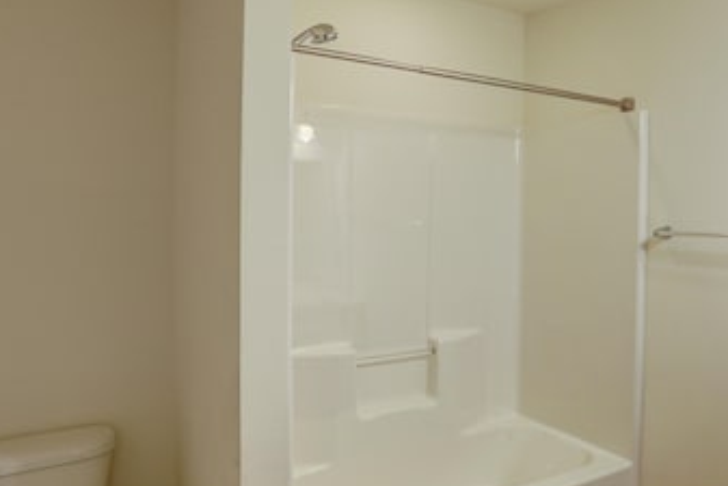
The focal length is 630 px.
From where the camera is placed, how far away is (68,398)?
7.85 feet

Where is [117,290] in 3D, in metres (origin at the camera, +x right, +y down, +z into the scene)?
(-0.82, 0.16, 2.43)

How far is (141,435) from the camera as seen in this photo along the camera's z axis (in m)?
2.49

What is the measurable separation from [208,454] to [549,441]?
1.51 meters

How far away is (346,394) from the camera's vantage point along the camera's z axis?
2703 mm

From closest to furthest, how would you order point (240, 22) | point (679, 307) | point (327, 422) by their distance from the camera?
1. point (240, 22)
2. point (679, 307)
3. point (327, 422)

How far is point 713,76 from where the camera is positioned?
208 cm

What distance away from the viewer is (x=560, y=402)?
280 cm

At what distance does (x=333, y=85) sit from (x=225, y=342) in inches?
50.1

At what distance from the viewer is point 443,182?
9.48 ft

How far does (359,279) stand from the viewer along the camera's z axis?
2754 millimetres

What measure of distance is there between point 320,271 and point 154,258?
2.00 feet

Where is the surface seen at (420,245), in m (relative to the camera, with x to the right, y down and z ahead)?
(0.27, 0.01, 2.87)

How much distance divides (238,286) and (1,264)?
1050 millimetres

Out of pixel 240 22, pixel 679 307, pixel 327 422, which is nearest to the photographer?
pixel 240 22

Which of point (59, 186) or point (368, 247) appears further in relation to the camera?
point (368, 247)

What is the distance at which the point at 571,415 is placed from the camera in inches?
107

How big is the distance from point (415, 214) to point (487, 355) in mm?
771

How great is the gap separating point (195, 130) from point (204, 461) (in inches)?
39.7

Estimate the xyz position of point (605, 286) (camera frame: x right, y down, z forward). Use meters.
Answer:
(1.02, 0.18, 2.52)

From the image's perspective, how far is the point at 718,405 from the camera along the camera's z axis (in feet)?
6.93

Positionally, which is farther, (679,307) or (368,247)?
(368,247)
